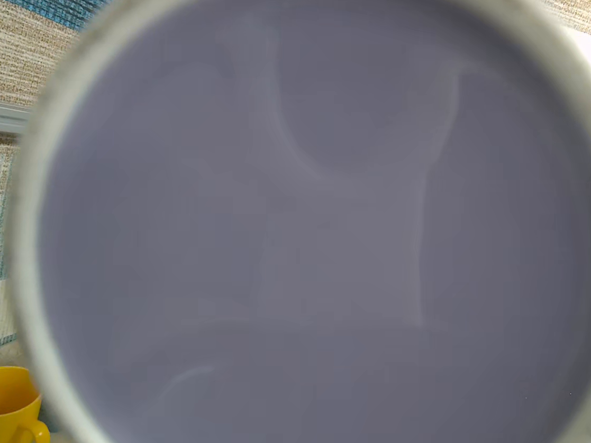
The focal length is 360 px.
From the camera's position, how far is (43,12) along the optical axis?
1.769 feet

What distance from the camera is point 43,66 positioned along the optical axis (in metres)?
0.566

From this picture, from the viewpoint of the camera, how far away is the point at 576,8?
0.528 m

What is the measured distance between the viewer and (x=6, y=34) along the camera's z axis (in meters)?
0.512

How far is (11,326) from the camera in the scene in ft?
2.261

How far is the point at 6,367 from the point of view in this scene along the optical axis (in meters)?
0.491

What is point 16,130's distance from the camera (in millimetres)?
512
